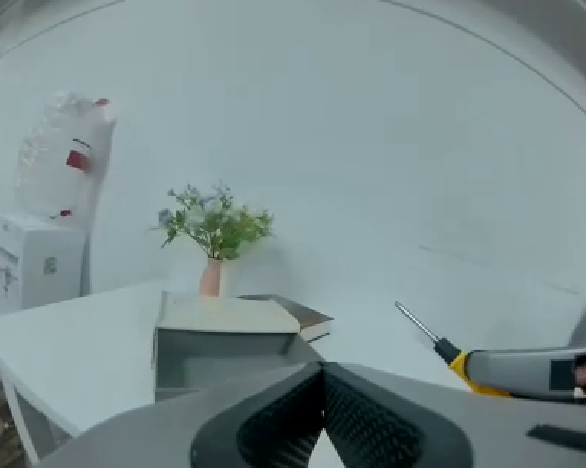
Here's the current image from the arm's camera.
Which has the lower depth value, the spot at pixel (482,364) or the spot at pixel (472,268)?
the spot at pixel (482,364)
Which has the lower depth value, the spot at pixel (494,268) or the spot at pixel (285,42)?
the spot at pixel (494,268)
From the camera, how far is the spot at pixel (337,60)?
about 30.6 in
